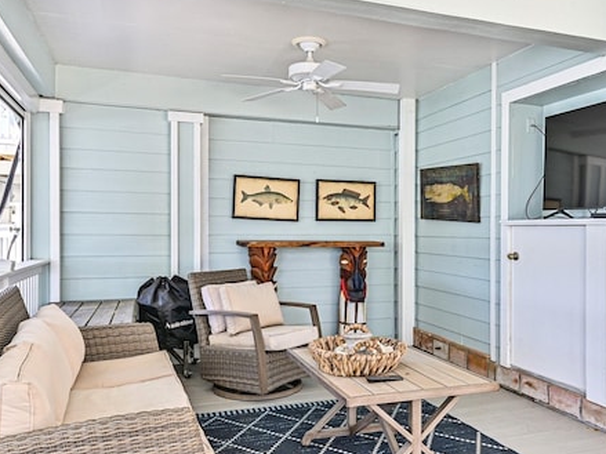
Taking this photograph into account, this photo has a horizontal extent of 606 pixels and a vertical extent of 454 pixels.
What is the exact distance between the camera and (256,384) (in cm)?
393

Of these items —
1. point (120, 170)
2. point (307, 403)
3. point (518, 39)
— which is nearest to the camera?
point (518, 39)

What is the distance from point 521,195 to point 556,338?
3.71 feet

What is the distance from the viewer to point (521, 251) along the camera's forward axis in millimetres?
3891

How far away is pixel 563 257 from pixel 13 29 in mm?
3484

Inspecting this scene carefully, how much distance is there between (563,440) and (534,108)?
2399 millimetres

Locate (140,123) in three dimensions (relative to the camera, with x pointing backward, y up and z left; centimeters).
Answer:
(-502, 90, 140)

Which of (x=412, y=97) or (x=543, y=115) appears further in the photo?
(x=412, y=97)

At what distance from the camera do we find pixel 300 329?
13.7ft

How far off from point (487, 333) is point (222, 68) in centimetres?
301

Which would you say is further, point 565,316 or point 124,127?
point 124,127

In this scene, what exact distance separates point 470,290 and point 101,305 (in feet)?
9.81

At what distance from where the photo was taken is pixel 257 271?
5.08 metres

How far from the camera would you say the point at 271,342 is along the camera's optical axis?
3954 mm

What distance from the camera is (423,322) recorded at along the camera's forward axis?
211 inches

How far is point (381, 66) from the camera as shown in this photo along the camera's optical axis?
174 inches

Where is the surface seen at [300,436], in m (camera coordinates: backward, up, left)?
(-3.27, -1.22, 0.01)

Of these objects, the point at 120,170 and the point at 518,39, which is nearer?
the point at 518,39

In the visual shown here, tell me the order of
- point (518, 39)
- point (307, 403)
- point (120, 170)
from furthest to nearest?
point (120, 170) > point (307, 403) > point (518, 39)

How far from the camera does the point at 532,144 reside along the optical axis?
4124 mm

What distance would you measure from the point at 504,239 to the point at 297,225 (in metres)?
2.08

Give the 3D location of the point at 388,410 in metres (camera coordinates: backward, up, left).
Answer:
(-3.67, -1.22, -0.57)

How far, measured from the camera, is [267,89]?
5.26 metres
